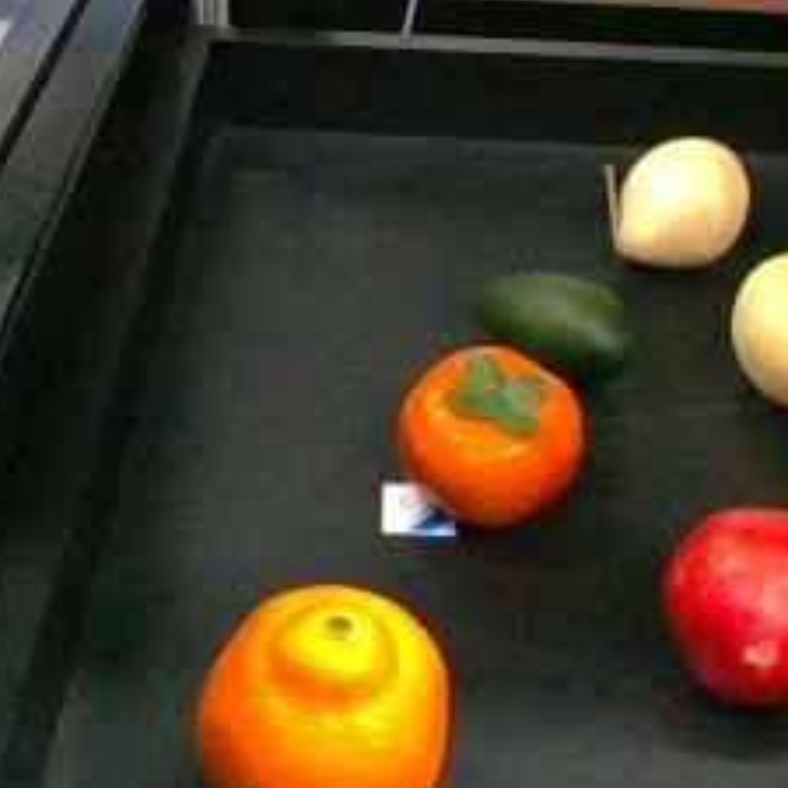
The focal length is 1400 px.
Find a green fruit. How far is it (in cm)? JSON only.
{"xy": [551, 316], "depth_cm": 75.2}
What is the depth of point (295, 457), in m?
0.711
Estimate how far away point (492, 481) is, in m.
0.644
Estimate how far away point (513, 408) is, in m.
0.655
